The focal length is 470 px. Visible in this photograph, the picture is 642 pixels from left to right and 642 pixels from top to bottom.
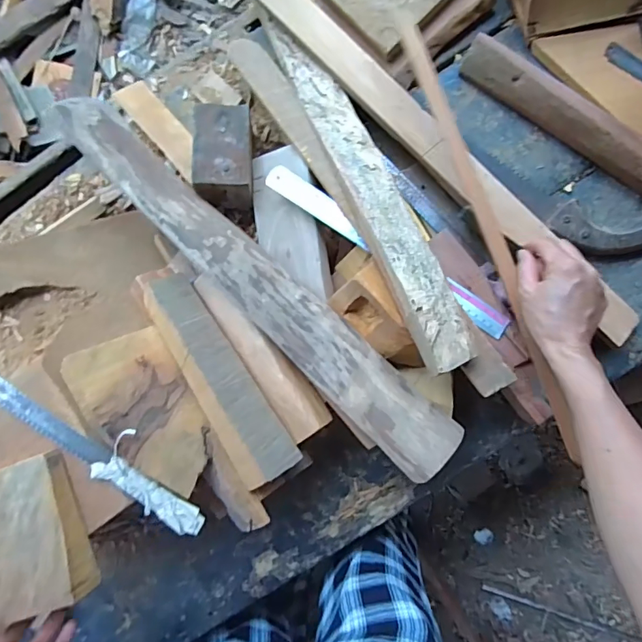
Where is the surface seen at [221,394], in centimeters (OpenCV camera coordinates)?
(-10.1, 7.4, 48.6)

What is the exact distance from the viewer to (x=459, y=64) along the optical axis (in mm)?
587

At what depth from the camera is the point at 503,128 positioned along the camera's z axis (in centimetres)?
57.9

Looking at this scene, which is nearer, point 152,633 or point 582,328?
point 582,328

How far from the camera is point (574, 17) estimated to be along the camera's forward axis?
0.536 meters

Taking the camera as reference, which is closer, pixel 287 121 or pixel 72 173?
pixel 287 121

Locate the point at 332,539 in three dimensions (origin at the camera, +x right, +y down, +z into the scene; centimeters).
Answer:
(1.5, 27.9, 61.6)

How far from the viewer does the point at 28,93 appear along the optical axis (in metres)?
1.256

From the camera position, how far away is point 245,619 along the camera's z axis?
729mm

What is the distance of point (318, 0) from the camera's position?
0.591 meters

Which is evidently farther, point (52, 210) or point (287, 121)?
point (52, 210)

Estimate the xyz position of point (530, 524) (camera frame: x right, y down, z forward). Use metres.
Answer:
(0.523, 0.504, 1.171)

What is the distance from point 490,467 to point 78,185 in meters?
1.055

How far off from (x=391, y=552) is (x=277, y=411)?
294 mm

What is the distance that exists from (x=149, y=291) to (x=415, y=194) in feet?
1.114

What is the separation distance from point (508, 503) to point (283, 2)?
1158 millimetres

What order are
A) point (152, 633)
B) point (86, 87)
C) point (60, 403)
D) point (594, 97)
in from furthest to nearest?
point (86, 87)
point (152, 633)
point (594, 97)
point (60, 403)

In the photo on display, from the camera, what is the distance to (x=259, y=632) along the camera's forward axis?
0.695m

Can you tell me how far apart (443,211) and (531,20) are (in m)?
0.251

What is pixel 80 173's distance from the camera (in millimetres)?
668

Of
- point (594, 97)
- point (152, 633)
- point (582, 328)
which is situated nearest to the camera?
point (582, 328)

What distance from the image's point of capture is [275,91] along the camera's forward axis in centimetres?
56.8

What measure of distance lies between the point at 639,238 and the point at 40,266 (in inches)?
27.78
